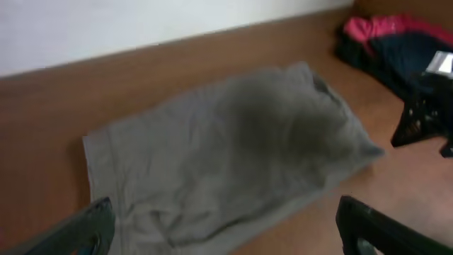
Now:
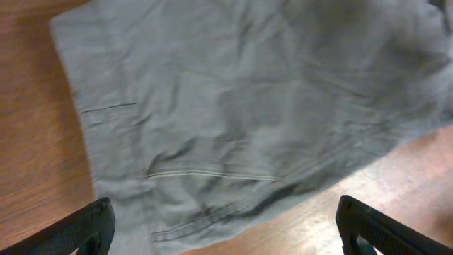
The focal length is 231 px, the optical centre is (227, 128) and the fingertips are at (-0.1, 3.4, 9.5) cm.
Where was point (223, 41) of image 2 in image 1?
[179, 137]
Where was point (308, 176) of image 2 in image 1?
[254, 210]
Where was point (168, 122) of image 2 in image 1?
[142, 182]
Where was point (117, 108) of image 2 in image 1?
[111, 175]
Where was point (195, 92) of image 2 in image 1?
[160, 165]
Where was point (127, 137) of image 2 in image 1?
[115, 191]
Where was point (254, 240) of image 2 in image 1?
out of view
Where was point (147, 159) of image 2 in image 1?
[127, 204]
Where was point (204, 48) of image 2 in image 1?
[167, 142]
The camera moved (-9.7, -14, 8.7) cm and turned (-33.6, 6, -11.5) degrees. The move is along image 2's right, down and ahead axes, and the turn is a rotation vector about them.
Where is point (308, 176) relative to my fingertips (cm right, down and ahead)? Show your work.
Same point in image 1: (254, 210)
Lens distortion: small
Corrected for the turn = (254, 210) rotated by (33.6, -6, 11.5) degrees = (226, 72)
Shift in y = 72 − 176 = -104 px
Pixels from centre = 72 − 128 = -56 px
Depth = (focal length × move down − pixels from centre × move ahead) ÷ shift = (231 × (-14) − (-56) × 8.7) ÷ (-104) = (-3234 − (-487.2)) ÷ (-104) = -2746.8 ÷ (-104) = 26.4 cm
Right of the camera ≈ 9.4 cm
Down from the camera ≈ 5.5 cm
From the fingertips = (right, down, depth) − fingertips = (9.4, 5.5, 26.4) − (-0.1, 3.4, 9.5) = (9.5, 2.1, 16.9) cm
Between the fingers? no
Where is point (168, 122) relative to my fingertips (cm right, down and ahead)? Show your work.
Same point in image 1: (142, 182)
Lens distortion: small
Corrected for the turn = (142, 182) rotated by (33.6, -6, 11.5) degrees = (111, 18)
Shift in y = 18 − 122 = -104 px
Pixels from centre = 18 − 128 = -110 px
Depth = (focal length × move down − pixels from centre × move ahead) ÷ shift = (231 × (-14) − (-110) × 8.7) ÷ (-104) = (-3234 − (-957)) ÷ (-104) = -2277 ÷ (-104) = 21.9 cm
Right of the camera = (x − centre x) × depth ÷ focal length = (168 − 227) × 21.9 ÷ 231 = -5.6 cm
Down from the camera = (y − centre y) × depth ÷ focal length = (122 − 128) × 21.9 ÷ 231 = -0.6 cm
From the fingertips = (right, down, depth) − fingertips = (-5.6, -0.6, 21.9) − (-0.1, 3.4, 9.5) = (-5.5, -4.0, 12.4) cm
Between the fingers? no
